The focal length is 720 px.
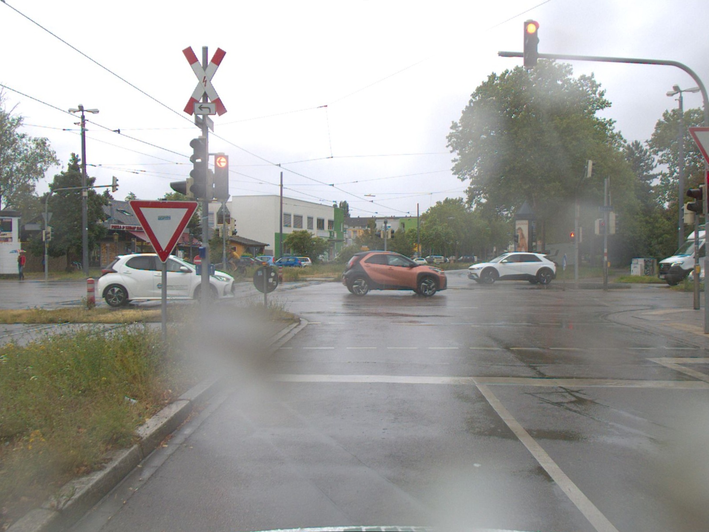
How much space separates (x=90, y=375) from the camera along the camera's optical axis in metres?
7.23

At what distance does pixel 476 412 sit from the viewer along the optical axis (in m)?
7.06

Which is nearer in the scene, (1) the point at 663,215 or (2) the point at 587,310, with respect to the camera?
(1) the point at 663,215

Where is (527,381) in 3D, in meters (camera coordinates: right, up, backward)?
(2.13, -1.36, -8.80)

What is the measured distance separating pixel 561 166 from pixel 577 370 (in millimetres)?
47288

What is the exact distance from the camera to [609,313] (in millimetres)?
19334

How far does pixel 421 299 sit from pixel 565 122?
33.0 m

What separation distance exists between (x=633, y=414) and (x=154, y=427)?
183 inches

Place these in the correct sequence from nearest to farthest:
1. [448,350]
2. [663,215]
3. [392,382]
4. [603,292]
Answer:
[392,382] < [448,350] < [663,215] < [603,292]

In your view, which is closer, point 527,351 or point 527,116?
point 527,351

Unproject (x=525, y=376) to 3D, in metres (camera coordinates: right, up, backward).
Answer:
(2.18, -1.34, -9.09)

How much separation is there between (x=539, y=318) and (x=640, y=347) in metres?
4.91

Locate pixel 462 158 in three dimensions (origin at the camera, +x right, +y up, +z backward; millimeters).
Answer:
(9017, 8519, -59701)

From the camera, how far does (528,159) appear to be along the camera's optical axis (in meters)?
53.8

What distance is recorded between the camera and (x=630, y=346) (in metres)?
12.1

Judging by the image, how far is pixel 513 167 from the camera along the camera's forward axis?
59.7 m

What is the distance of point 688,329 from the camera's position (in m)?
14.9

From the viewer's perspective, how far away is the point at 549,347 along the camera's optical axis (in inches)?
480

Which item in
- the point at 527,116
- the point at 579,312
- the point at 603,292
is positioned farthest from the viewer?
the point at 527,116

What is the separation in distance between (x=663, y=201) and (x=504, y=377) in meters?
7.54

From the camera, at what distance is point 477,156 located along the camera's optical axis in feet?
183

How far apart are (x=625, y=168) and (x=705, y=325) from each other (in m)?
42.4

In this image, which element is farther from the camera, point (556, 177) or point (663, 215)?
point (556, 177)
